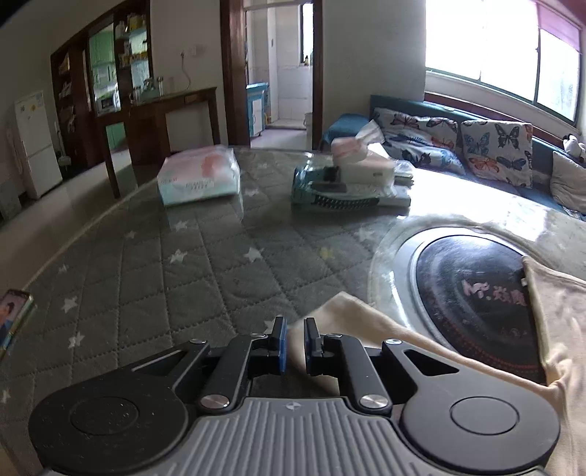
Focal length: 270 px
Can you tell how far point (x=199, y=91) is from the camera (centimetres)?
Point (x=199, y=91) sits about 184.3 centimetres away.

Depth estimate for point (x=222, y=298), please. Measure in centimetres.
24.7 centimetres or so.

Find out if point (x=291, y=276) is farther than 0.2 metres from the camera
Yes

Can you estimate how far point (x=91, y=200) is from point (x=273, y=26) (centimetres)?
About 366.3 centimetres, straight-line.

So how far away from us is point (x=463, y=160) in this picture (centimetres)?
It's 157.0 centimetres away.

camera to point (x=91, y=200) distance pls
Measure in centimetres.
Close to 209.5 centimetres.

